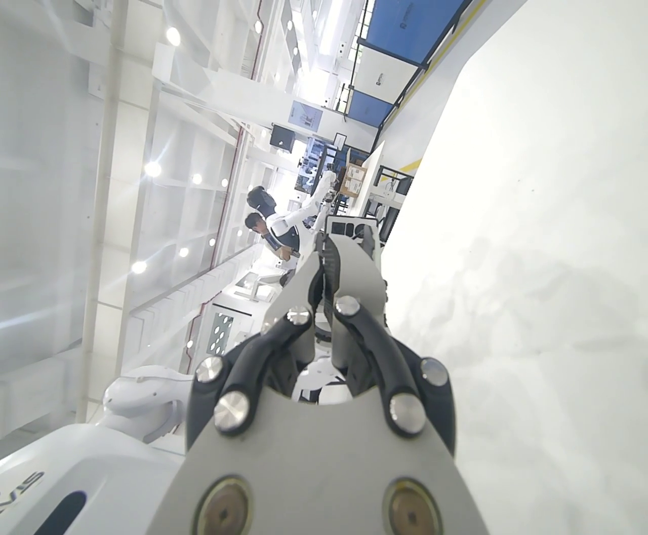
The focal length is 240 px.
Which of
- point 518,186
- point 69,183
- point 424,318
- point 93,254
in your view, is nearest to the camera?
point 518,186

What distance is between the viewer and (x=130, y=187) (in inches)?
142.61

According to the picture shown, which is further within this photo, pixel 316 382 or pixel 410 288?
pixel 410 288

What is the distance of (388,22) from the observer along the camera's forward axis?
2405 mm

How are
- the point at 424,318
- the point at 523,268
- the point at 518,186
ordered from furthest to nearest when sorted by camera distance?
the point at 424,318 → the point at 518,186 → the point at 523,268

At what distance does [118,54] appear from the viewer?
3.273m

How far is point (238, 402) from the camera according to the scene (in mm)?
61

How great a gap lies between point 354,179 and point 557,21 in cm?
139.5

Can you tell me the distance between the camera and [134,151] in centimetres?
353.6

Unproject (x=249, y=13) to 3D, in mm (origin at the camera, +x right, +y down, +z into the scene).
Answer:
(-1764, -5420, 5040)

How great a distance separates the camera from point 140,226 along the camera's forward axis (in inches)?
161.49

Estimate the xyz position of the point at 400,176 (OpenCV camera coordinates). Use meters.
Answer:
(0.714, -0.786, 2.243)

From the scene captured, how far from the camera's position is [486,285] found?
0.255m

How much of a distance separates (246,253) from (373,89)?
491.0cm

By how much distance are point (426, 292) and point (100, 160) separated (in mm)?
4951

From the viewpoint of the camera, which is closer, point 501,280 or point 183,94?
point 501,280

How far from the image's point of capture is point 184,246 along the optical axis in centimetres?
516.8

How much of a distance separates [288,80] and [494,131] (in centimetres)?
698.2

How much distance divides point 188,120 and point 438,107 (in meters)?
4.596

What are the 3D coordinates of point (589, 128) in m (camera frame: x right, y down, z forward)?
(0.226, -0.111, 0.198)

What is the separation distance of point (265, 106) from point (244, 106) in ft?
1.336

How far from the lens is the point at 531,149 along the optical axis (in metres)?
0.251

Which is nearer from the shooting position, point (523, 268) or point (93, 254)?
point (523, 268)
